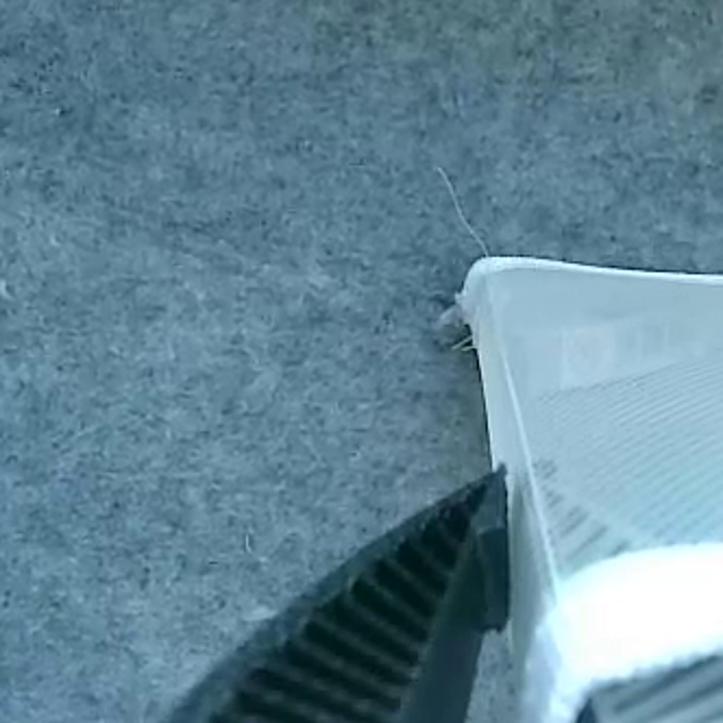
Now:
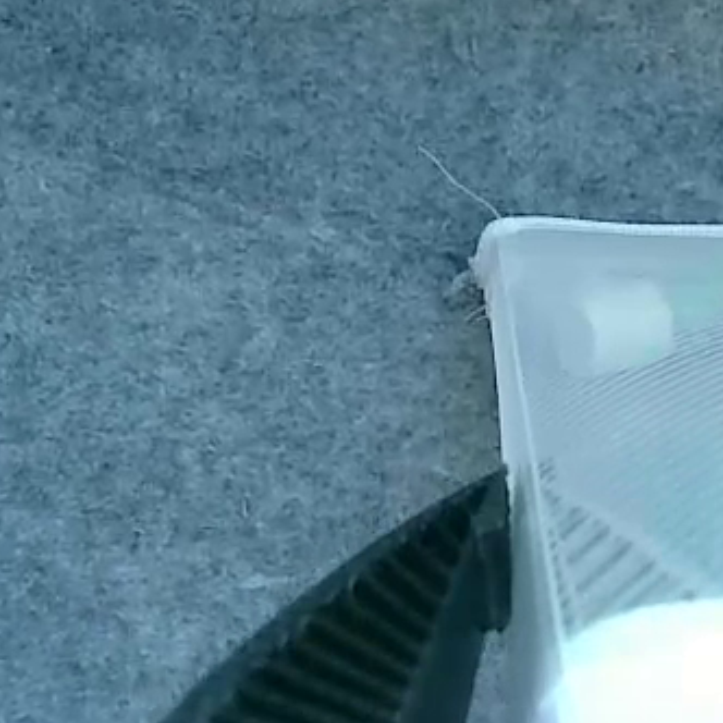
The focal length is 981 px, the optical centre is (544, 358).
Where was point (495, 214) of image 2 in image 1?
[482, 255]
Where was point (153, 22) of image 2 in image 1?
[155, 84]
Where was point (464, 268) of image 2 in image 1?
[451, 305]
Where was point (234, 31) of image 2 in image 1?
[232, 91]
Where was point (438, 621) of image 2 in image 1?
on the gripper
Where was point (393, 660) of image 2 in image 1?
on the gripper
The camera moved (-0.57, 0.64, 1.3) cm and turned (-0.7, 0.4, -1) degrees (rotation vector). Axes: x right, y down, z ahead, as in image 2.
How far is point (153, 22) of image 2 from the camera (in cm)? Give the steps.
In image 1: (155, 84)
Lens distortion: small
Without the rotation = (155, 84) rotated by (0.7, -0.4, 1) degrees = (151, 63)
Shift in y = 63 - 22 = 41 px
Pixels from centre = 63 - 358 = -295 px
Depth = (focal length · move down - pixels from centre · move ahead) / shift = (981 · 0.64 - (-295) · 1.3) / 41 = (627.84 - (-383.5)) / 41 = 1011.34 / 41 = 24.7 cm
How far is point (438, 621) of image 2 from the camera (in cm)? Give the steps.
In image 1: it moves with the camera, so can't triangulate
Depth by eye ≈ 10.7 cm
